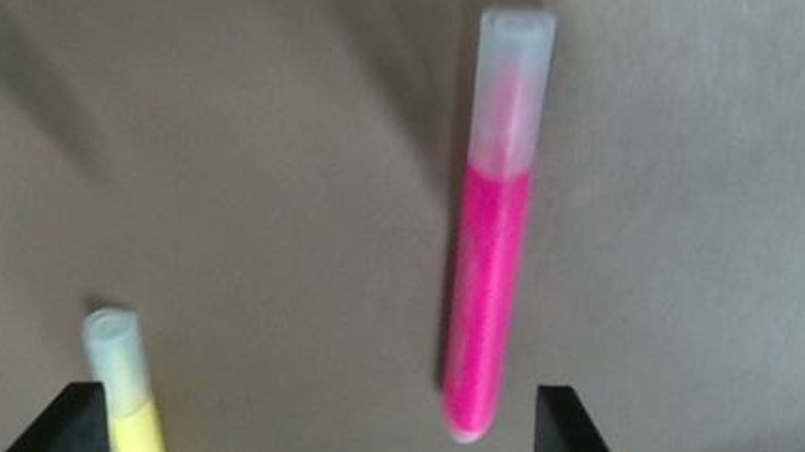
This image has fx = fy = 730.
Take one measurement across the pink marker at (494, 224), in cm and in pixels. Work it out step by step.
Physical span ≈ 1.5 cm
Endpoints: (460, 221), (521, 228)
Apparent span = √((521 − 460)² + (228 − 221)²) = 61 px
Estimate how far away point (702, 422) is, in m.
0.21
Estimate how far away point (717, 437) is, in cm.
21.7
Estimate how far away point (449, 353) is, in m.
0.21
